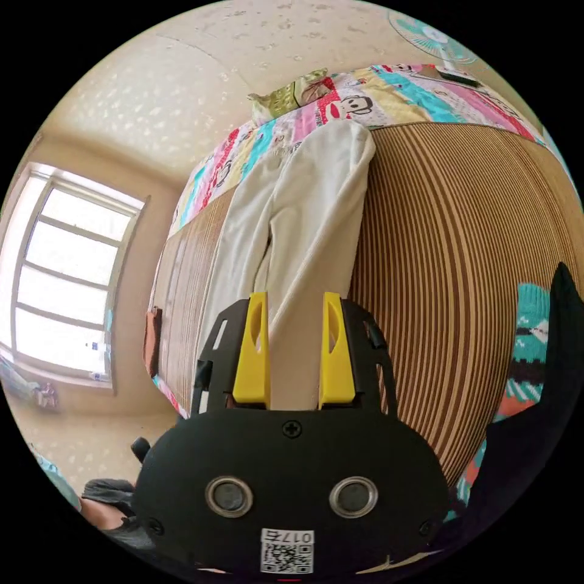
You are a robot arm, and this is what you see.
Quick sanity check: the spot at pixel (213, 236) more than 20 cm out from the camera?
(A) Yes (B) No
(A) Yes
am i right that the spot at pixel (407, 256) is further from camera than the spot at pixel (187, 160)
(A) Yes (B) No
(B) No
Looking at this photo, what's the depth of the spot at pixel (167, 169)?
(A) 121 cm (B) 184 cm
(A) 121 cm
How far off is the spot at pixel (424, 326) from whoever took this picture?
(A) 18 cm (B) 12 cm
(A) 18 cm
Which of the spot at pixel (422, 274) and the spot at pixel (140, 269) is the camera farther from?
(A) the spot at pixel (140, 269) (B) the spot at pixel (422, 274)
(A) the spot at pixel (140, 269)
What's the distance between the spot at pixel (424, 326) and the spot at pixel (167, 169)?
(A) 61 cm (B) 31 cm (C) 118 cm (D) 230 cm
(D) 230 cm
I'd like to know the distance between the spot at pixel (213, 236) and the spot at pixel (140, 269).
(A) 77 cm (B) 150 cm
(B) 150 cm
